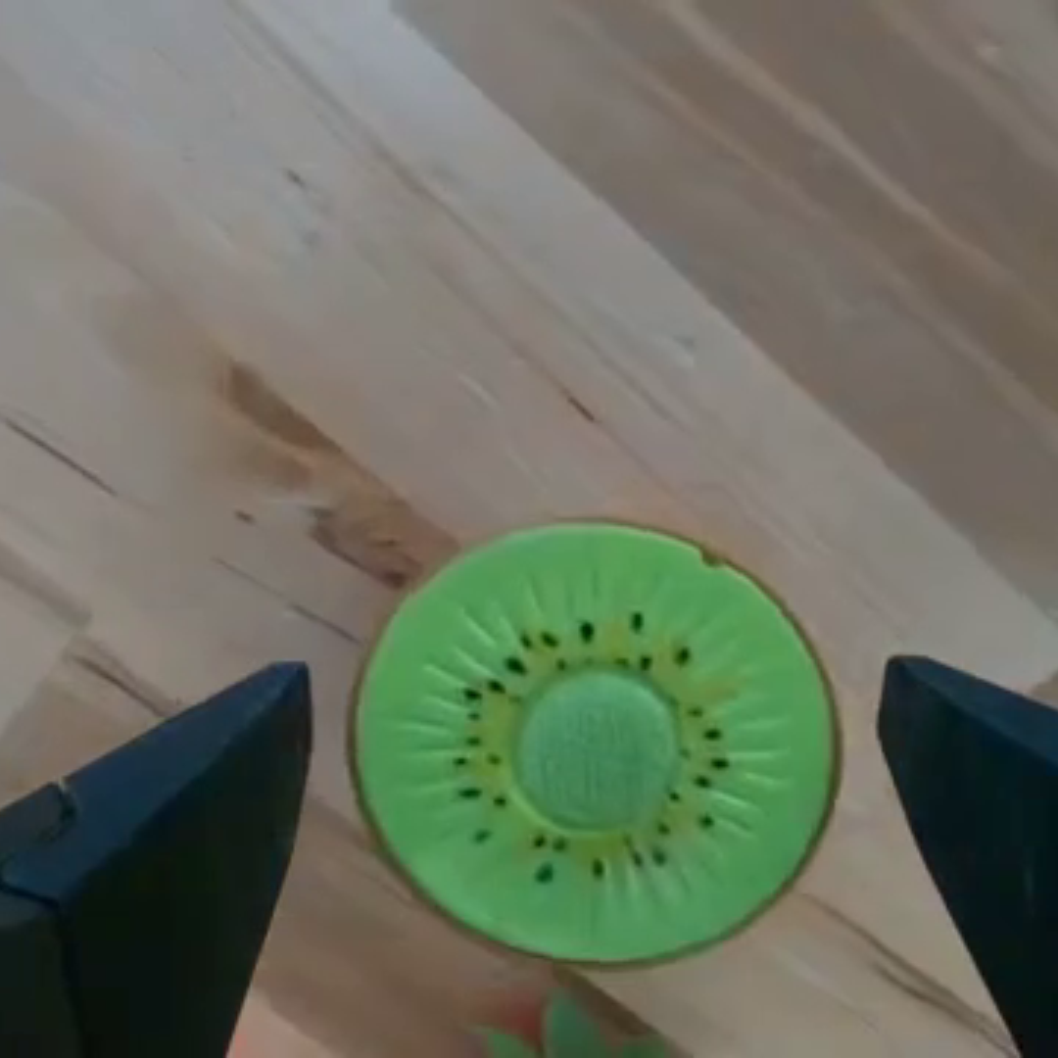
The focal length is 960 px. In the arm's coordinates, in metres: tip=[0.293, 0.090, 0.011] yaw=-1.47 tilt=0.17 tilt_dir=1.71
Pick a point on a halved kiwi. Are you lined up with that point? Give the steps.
Halved kiwi: at (592, 745)
Going straight down, the gripper lands at: (616, 689)
Offset right in the picture: about -0.002 m
Offset up in the picture: about 0.000 m
Picture right, in the arm's axes = (cos(yaw), sin(yaw)) = (cos(-1.47), sin(-1.47)) = (0.101, -0.995)
Picture up, in the arm's axes = (-sin(yaw), cos(yaw)) = (0.995, 0.101)
Move = offset right * picture right + offset up * picture up = -0.002 * (0.101, -0.995) + 0.000 * (0.995, 0.101) = (0.000, 0.002) m
Goal = tip + move = (0.293, 0.090) + (0.000, 0.002) = (0.293, 0.092) m
Length of the move = sqrt(0.000^2 + 0.002^2) = 0.002 m
Lined up (within 0.02 m)? 0.002 < 0.02, so yes
